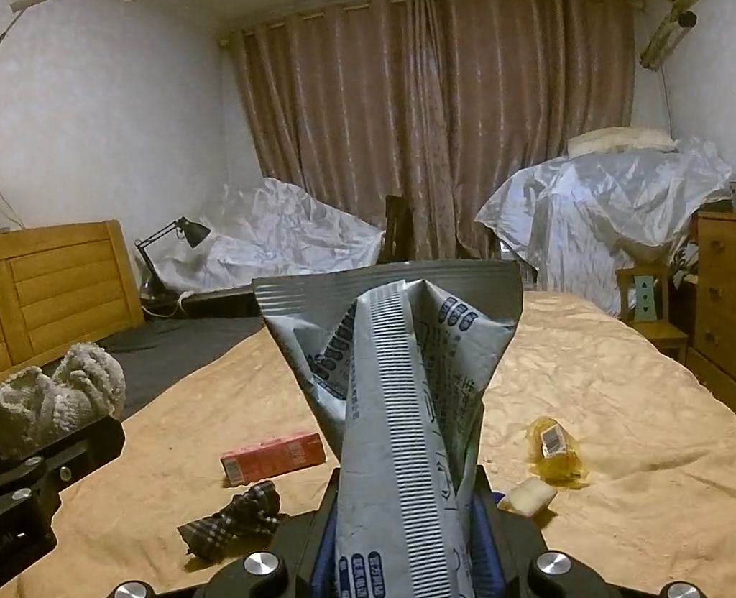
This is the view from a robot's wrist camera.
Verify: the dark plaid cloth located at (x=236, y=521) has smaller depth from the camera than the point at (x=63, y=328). yep
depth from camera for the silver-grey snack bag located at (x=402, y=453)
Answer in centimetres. approx. 9 cm
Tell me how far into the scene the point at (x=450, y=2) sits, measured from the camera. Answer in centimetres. approx. 232 cm
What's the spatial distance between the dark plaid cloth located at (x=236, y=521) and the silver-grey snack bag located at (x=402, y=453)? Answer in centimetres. approx. 36 cm
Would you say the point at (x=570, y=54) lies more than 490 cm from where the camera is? nope
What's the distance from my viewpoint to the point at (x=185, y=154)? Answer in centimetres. approx. 235 cm
